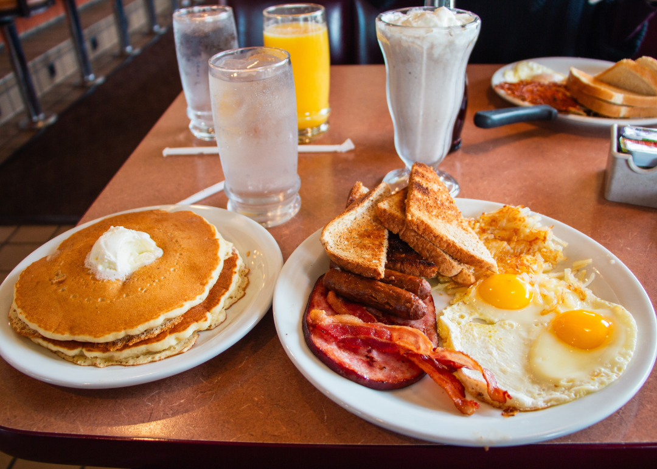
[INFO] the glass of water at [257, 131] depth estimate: 49.9 centimetres
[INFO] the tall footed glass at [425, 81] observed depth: 52.7 centimetres
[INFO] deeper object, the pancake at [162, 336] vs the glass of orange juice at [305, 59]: the glass of orange juice
